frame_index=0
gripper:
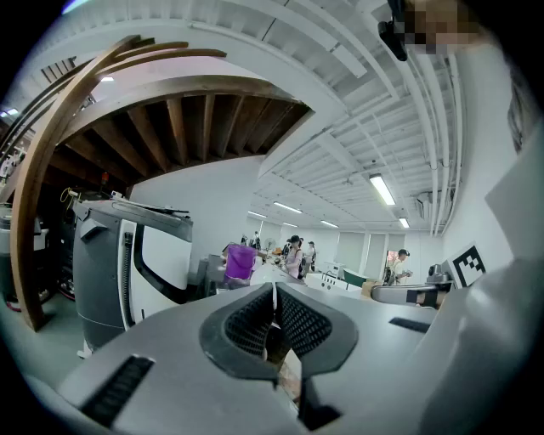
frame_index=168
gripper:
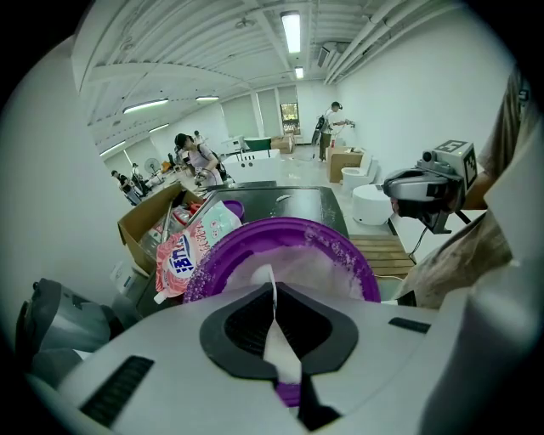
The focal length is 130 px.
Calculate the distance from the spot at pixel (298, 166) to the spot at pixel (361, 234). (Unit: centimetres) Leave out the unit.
252.1

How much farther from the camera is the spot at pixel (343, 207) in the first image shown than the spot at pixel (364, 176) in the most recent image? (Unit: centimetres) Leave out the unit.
196.9

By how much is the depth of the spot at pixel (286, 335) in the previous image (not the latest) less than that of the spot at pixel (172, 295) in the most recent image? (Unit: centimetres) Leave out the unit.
14.5

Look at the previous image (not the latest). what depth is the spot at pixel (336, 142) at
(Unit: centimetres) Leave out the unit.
154.4

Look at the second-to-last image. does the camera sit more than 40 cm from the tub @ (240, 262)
yes

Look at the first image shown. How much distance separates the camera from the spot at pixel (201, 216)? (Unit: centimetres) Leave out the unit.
174.0

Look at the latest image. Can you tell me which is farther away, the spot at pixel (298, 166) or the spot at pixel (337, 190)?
spot at pixel (298, 166)

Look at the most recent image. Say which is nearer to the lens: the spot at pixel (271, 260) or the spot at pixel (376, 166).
spot at pixel (271, 260)

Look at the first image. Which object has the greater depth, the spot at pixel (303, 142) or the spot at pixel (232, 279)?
spot at pixel (303, 142)

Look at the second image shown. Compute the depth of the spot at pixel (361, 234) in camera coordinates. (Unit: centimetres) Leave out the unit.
147.4

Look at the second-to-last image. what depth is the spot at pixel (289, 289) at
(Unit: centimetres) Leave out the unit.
9.5

